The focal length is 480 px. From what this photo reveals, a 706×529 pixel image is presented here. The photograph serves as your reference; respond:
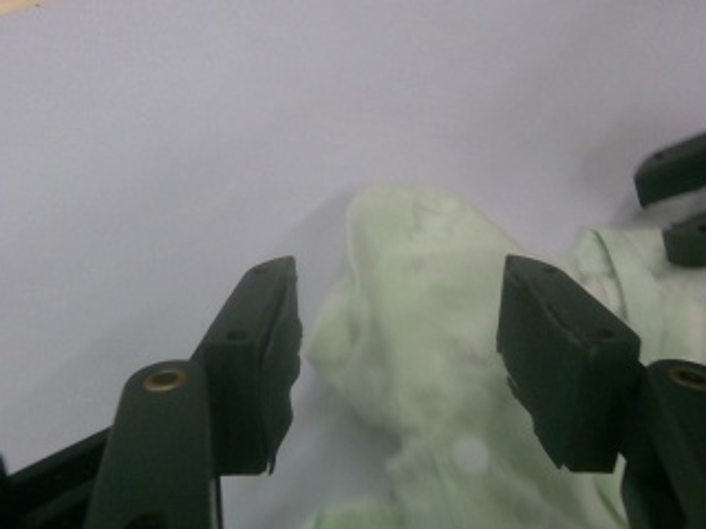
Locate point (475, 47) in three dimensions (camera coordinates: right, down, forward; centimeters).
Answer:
(6.6, -11.8, 25.8)

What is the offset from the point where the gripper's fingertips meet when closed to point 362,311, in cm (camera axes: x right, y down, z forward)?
(-0.7, 0.5, 1.1)

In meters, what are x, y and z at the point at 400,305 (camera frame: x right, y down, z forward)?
(0.012, 0.010, 0.119)

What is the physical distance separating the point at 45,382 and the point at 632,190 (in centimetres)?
23.8

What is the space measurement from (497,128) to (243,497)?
18.6cm

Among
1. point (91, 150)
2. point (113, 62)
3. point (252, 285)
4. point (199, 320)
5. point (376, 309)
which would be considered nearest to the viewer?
point (252, 285)

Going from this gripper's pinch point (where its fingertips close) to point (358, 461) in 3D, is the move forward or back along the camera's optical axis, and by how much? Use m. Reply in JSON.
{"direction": "forward", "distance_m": 0.023}

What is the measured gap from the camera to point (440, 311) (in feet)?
0.389

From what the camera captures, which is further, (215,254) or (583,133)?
(583,133)

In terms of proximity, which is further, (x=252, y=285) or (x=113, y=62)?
(x=113, y=62)

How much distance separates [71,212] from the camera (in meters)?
0.169

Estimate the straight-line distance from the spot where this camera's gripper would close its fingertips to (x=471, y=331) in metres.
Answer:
0.021

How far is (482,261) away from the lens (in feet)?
0.452

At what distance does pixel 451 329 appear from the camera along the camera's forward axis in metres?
0.115

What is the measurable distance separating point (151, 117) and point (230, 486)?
0.148m

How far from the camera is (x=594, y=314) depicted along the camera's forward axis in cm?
7.5

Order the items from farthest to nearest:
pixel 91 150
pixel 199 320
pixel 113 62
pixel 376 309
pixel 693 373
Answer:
pixel 113 62 > pixel 91 150 > pixel 199 320 > pixel 376 309 > pixel 693 373

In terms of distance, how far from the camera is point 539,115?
23.4cm

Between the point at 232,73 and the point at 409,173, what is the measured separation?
95 mm

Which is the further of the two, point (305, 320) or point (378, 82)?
point (378, 82)

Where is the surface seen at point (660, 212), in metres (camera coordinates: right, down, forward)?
(0.136, -0.023, 0.210)

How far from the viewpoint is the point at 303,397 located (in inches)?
5.63

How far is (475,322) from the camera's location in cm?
11.9

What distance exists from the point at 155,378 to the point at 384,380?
5.5 centimetres

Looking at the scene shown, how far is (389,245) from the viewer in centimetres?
13.7

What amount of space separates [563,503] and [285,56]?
0.708 feet

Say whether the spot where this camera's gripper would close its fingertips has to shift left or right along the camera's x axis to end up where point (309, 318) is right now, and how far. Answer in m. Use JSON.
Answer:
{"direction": "left", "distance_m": 0.024}
